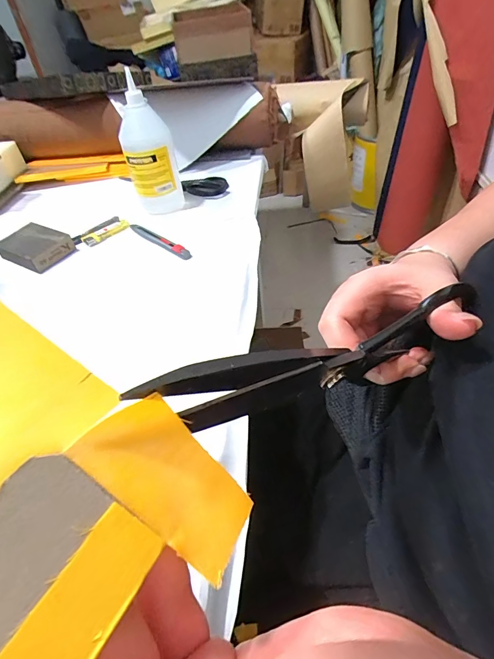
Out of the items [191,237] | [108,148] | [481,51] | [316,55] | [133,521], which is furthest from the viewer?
[316,55]

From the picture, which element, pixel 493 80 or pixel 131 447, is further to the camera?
pixel 493 80

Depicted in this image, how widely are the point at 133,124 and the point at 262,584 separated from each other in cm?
61.8

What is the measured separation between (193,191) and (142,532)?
65.2 cm

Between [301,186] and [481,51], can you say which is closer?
[481,51]

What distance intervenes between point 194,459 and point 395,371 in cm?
18.1

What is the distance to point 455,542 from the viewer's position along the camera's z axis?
226 mm

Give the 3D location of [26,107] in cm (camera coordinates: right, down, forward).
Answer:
(-45.4, -45.8, 77.7)

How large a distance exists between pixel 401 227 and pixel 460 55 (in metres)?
0.690

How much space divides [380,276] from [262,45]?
2083mm

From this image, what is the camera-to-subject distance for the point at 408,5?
4.443 feet

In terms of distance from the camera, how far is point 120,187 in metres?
0.749

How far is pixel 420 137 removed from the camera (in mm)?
1457

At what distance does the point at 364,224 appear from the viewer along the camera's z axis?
74.85 inches

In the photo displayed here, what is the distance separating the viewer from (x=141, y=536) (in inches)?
3.61

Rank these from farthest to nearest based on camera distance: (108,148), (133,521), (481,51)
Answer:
(481,51) > (108,148) > (133,521)

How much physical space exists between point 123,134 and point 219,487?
0.602 m

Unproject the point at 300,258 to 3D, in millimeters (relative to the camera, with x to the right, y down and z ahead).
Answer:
(268, -356, 1903)

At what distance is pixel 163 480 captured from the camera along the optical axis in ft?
0.337

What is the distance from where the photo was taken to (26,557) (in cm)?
7.9

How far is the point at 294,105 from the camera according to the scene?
77.2cm

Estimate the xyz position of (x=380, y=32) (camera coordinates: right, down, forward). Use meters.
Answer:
(0.596, -1.327, 1.681)

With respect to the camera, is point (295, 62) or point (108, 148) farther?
point (295, 62)
